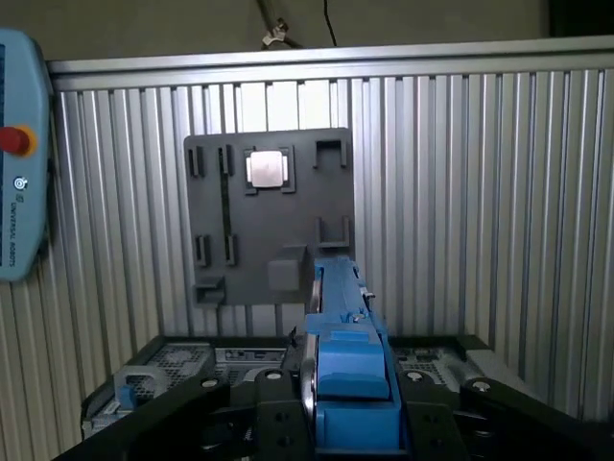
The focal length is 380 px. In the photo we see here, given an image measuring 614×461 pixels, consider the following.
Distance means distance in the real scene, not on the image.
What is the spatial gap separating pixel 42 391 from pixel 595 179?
0.77m

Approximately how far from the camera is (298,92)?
464 millimetres

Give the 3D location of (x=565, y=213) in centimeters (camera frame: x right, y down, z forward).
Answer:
(32.1, -2.7, 46.6)

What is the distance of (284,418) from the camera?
0.09 m

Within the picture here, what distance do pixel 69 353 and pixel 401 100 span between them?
54.4cm

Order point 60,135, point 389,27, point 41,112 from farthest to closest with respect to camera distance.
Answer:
point 389,27, point 60,135, point 41,112

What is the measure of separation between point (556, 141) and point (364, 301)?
430mm

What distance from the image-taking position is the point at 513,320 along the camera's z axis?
0.48 m

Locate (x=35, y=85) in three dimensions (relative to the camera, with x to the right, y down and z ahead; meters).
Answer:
(-0.311, -0.172, 0.430)

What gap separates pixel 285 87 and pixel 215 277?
24.9 centimetres

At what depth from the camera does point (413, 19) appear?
1158mm

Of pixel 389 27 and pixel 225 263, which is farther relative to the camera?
pixel 389 27

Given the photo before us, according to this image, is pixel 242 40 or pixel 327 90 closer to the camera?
pixel 327 90

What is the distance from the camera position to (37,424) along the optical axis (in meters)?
0.52

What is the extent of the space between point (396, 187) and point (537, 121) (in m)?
0.19

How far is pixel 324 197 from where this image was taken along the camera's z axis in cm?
46.7

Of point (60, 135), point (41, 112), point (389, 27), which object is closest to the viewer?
point (41, 112)

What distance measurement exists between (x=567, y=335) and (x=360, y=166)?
0.34 m

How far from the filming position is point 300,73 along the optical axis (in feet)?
1.50

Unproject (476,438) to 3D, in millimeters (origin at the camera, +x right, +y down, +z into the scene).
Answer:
(50, 59, 110)

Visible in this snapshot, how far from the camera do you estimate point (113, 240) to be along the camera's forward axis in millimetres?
487

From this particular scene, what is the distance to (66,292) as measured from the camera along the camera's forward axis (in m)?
0.50
